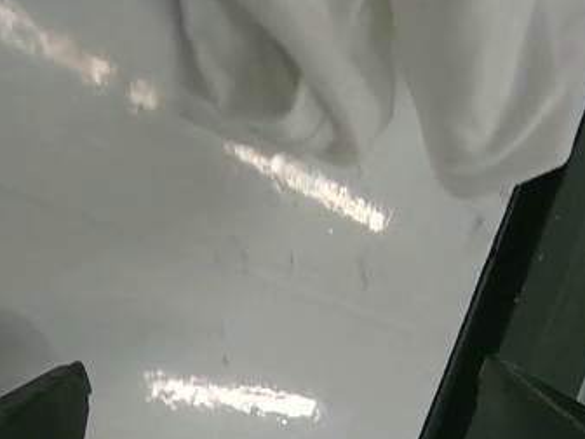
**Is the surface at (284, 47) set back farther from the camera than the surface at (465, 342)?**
no

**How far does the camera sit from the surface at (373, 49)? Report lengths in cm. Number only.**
17.1

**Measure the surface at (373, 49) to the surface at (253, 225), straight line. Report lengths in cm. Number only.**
5.7

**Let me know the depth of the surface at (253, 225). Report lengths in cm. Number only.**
19.2

